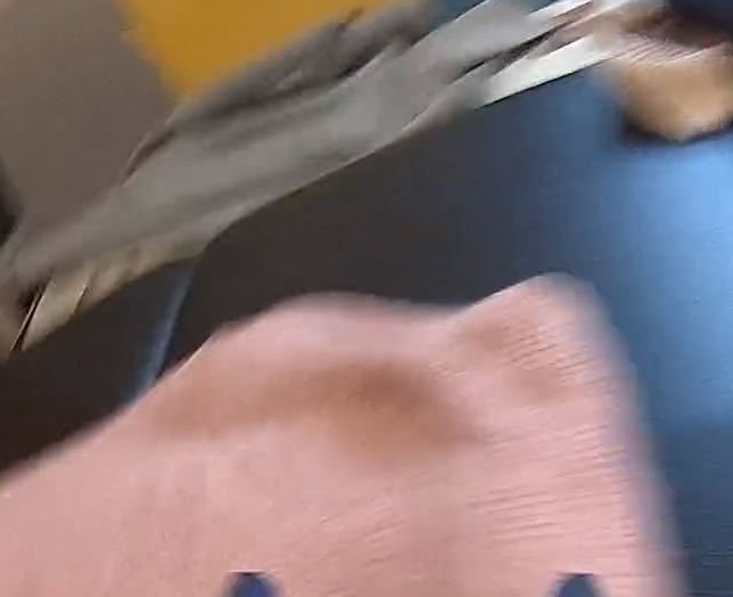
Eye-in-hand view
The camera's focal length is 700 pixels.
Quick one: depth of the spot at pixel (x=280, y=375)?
~26.7cm

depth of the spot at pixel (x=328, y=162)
~77.1cm

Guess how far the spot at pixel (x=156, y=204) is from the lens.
~86.6cm

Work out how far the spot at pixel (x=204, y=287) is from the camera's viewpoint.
~49.1cm

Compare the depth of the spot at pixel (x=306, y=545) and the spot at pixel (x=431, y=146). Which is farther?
the spot at pixel (x=431, y=146)

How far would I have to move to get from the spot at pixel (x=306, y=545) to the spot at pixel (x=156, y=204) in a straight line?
~73.6cm

